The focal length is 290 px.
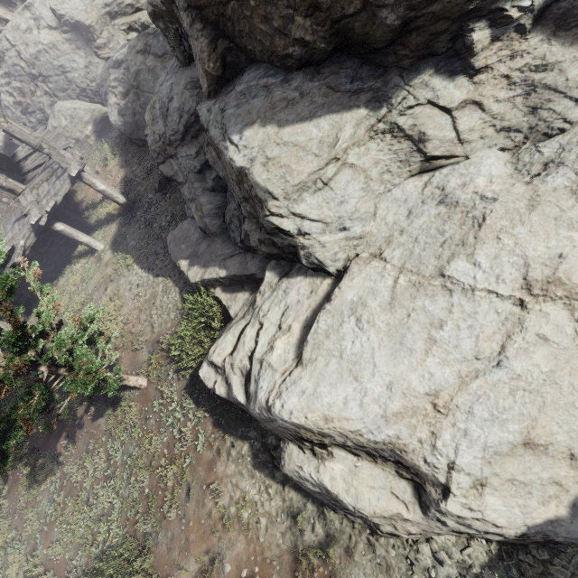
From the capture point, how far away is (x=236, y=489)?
581 cm

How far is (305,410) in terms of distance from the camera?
395 cm

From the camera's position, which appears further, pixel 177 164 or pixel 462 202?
pixel 177 164

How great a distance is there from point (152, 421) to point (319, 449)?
5.28 meters

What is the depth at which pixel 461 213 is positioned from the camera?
13.5ft

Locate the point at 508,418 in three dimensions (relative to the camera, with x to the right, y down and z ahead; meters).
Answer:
(2.62, 1.54, 3.44)

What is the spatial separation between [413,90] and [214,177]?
5039 millimetres

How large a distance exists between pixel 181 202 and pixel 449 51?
9.25 meters

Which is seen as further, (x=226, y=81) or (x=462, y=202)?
(x=226, y=81)

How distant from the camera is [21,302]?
44.0 ft

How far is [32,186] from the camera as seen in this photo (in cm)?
1205

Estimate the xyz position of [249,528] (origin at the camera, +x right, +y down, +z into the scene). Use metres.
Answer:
(-0.74, 4.49, 5.41)

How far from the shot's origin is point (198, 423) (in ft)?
22.5

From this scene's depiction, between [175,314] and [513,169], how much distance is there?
27.7 ft

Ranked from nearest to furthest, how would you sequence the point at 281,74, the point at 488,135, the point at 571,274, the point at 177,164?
the point at 571,274
the point at 488,135
the point at 281,74
the point at 177,164

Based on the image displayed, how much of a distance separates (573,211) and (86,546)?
11590 millimetres

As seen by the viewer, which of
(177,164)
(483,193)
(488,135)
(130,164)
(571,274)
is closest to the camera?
(571,274)

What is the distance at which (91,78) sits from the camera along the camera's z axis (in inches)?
696

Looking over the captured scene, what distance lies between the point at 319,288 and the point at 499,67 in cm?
417

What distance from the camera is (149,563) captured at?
6.00m

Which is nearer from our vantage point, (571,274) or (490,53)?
(571,274)

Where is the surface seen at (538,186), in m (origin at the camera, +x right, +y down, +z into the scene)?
(3.20, -1.31, 3.71)

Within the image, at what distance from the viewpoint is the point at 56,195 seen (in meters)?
10.8
